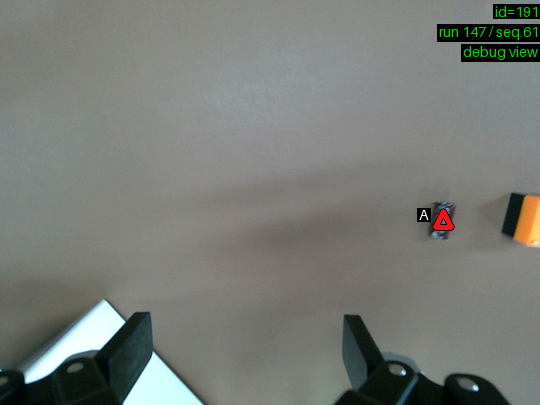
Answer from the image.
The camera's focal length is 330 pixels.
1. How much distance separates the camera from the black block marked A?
0.551 m.
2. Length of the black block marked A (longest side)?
0.065 m.
